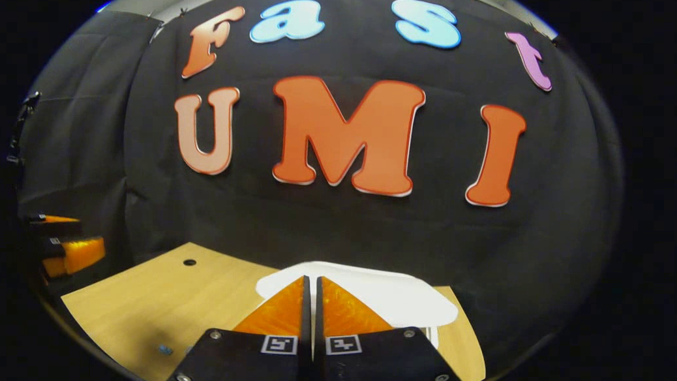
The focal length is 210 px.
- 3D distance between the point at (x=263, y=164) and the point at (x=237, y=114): 18.4 cm.
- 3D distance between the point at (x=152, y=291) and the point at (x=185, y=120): 64.9 cm.
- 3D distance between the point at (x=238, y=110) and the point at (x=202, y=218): 45.3 cm.
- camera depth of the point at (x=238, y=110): 49.3 cm.
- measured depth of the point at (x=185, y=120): 51.9 cm.
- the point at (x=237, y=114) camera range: 49.7 cm.
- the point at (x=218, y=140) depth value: 52.3 cm.
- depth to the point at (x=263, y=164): 52.8 cm.
